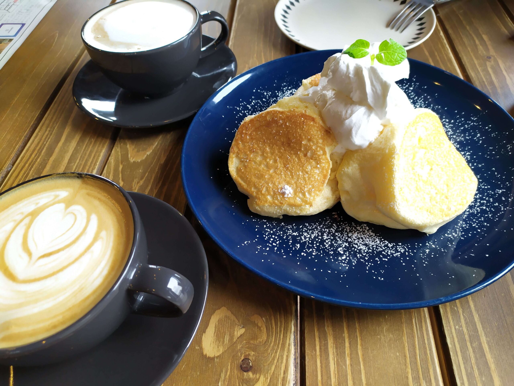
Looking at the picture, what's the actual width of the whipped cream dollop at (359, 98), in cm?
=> 6.9
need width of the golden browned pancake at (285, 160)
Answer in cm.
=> 8.2
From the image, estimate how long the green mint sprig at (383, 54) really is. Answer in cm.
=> 4.7
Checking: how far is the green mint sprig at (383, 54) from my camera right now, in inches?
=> 12.1
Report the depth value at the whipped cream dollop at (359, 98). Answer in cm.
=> 30.0
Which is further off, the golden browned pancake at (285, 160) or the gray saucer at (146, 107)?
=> gray saucer
